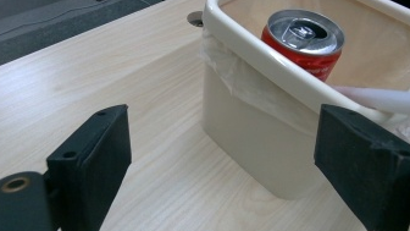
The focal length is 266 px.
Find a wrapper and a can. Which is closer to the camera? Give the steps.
Wrapper: pixel (409, 103), depth: about 12.8 cm
Can: pixel (304, 39), depth: about 18.0 cm
Depths: 12.8 < 18.0
Closer to the camera: wrapper
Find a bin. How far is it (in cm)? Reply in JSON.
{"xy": [262, 140], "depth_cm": 22.6}
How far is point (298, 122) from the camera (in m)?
0.182
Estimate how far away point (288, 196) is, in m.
0.256
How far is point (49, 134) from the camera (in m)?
0.287
